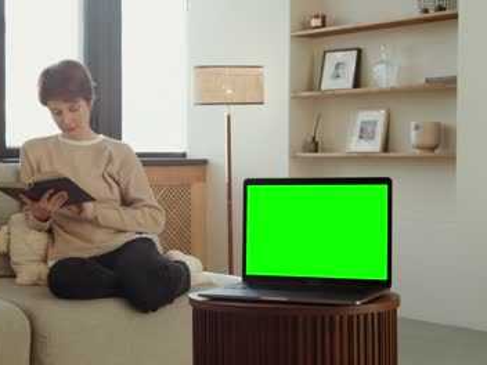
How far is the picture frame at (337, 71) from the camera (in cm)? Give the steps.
Edge pixels: (340, 49), (340, 89)
True span ≈ 22.9 cm
Apparent span = 89 − 49 = 40 px
Focal length ≈ 930 px
Distance = focal length × true span ÷ apparent span = 930 × 22.9 ÷ 40 = 532.4 cm
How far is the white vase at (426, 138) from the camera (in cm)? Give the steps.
Edge pixels: (410, 136), (441, 136)
True span ≈ 16.2 cm
Apparent span = 441 − 410 = 31 px
Distance = focal length × true span ÷ apparent span = 930 × 16.2 ÷ 31 = 486.0 cm
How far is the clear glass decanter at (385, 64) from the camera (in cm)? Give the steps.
Edge pixels: (385, 45), (385, 87)
True span ≈ 22.5 cm
Apparent span = 87 − 45 = 42 px
Distance = focal length × true span ÷ apparent span = 930 × 22.5 ÷ 42 = 498.2 cm
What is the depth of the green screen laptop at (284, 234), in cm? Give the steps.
Edge pixels: (200, 292), (385, 292)
True span ≈ 38.1 cm
Apparent span = 385 − 200 = 185 px
Distance = focal length × true span ÷ apparent span = 930 × 38.1 ÷ 185 = 191.5 cm
